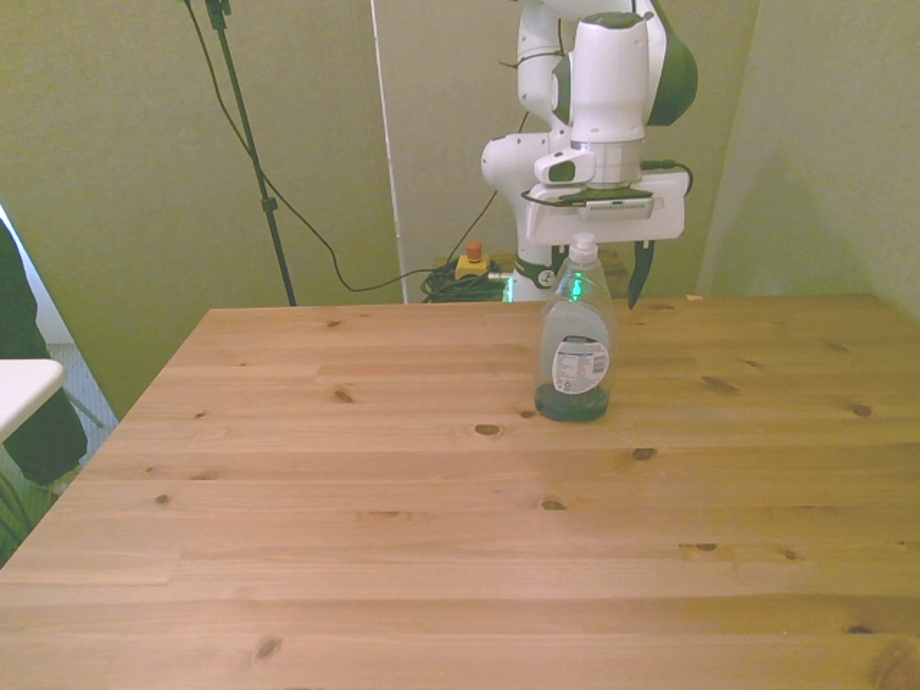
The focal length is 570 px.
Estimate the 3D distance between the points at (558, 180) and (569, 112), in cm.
9.0
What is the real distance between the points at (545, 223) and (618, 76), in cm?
18.1
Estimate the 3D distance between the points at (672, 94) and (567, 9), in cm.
23.9
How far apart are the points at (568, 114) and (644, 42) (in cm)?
11.4
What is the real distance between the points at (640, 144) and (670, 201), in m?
0.085
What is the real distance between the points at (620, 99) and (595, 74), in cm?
3.8
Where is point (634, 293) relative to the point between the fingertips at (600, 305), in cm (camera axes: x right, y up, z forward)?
4.1, 1.4, -2.1
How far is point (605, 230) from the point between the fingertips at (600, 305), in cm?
11.2
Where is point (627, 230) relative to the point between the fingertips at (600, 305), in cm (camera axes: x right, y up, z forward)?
1.8, 8.9, -6.7
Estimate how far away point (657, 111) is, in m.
0.709
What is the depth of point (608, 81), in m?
0.612
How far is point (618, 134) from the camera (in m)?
0.637
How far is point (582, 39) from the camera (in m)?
0.616
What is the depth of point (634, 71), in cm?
61.0
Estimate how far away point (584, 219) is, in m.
0.705
